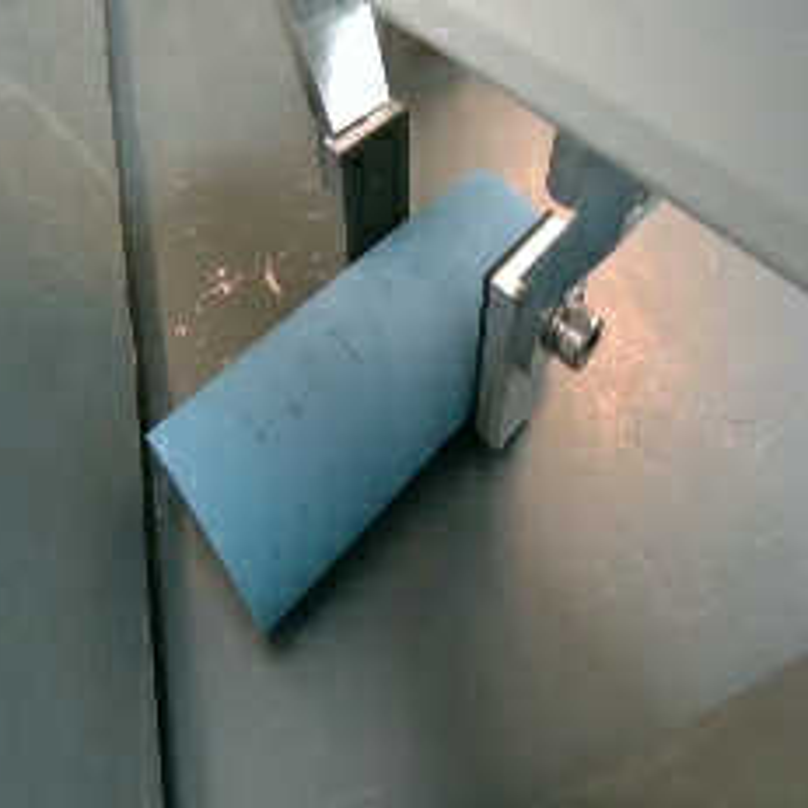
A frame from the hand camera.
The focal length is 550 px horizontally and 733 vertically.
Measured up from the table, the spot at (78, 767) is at 2.0 cm.
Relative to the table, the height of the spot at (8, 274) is 3.0 cm.
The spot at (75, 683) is 2.1 cm above the table.
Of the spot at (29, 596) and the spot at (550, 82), the spot at (29, 596) is lower.
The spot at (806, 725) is 1.7 cm above the table.
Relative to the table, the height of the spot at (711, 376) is 0.0 cm.
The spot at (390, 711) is 0.0 cm above the table.
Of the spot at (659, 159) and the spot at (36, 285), the spot at (659, 159) is higher.
